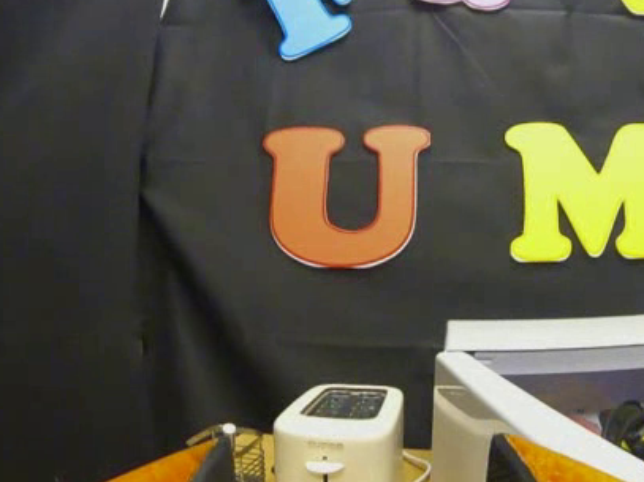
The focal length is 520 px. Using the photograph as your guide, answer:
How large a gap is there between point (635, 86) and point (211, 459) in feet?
3.34

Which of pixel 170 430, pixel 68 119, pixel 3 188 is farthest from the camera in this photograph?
pixel 170 430

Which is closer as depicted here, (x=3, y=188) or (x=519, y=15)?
(x=3, y=188)

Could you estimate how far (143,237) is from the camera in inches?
36.74

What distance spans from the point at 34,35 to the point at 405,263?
2.626ft

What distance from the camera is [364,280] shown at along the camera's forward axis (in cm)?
87.3

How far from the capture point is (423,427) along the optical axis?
0.81 m

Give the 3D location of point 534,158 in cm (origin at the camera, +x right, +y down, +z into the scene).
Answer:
(38.0, -16.8, 84.3)

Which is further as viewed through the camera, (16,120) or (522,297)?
(522,297)

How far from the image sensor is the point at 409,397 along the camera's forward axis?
32.65 inches

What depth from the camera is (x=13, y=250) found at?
0.69 metres

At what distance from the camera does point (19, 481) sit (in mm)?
625

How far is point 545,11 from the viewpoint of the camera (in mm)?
865

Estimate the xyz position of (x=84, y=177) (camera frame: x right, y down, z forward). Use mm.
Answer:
(-417, -121, 810)

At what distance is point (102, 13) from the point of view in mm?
825

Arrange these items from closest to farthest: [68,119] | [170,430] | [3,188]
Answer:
[3,188] → [68,119] → [170,430]

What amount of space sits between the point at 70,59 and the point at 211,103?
0.998 ft

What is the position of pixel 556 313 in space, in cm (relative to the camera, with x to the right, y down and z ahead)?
(39.9, 14.6, 79.3)

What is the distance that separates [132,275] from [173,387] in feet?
0.84

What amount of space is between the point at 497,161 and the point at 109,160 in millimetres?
704

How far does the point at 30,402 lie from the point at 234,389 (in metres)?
0.38

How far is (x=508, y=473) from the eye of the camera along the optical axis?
12.6 centimetres
